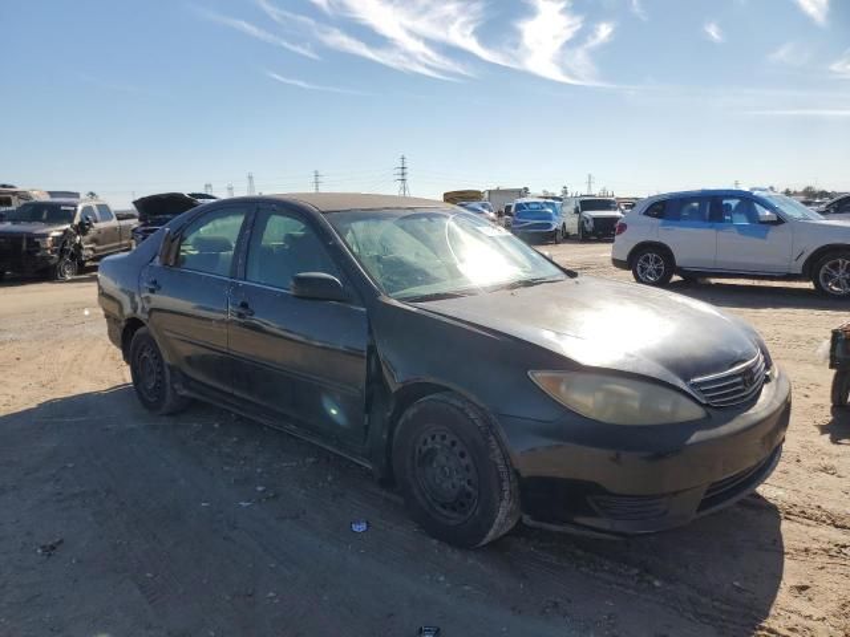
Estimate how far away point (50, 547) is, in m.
3.188
